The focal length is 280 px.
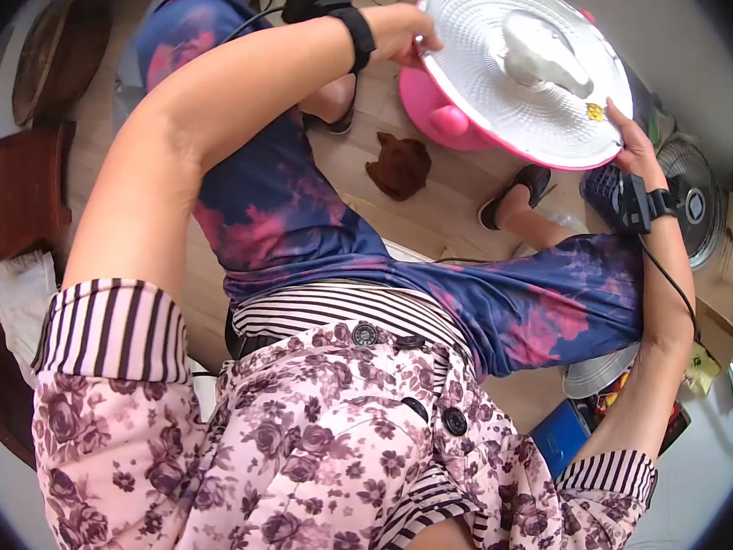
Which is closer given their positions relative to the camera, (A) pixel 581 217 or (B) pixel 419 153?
(B) pixel 419 153

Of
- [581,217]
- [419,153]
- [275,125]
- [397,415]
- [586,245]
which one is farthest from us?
[581,217]

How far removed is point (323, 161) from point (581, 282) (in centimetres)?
56.1

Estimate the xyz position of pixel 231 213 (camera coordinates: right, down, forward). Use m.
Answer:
(-0.131, -0.059, 0.247)

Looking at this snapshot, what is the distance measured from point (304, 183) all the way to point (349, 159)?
1.181 ft

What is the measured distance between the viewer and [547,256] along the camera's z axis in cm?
38.9

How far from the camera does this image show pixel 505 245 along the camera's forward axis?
679 mm

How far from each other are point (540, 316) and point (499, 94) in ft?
1.017

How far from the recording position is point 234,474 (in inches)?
3.41

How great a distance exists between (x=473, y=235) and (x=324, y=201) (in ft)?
1.553

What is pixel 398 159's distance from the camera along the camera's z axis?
1.819 feet

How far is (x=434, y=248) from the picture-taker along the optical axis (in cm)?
70.9

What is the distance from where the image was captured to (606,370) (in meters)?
0.585

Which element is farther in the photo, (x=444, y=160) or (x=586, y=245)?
(x=444, y=160)

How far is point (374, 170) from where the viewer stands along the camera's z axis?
0.616 metres

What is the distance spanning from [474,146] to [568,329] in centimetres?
46.2

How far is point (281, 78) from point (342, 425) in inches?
8.91

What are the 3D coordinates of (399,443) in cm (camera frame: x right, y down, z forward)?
(1.8, 8.7, 12.7)

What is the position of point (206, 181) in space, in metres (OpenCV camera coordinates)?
(-0.143, -0.083, 0.214)

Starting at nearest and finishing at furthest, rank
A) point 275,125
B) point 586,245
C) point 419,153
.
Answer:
point 275,125 < point 586,245 < point 419,153

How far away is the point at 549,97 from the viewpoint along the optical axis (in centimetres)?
29.5

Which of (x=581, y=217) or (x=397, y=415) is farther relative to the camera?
(x=581, y=217)

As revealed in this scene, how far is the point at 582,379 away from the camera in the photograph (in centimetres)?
61.1
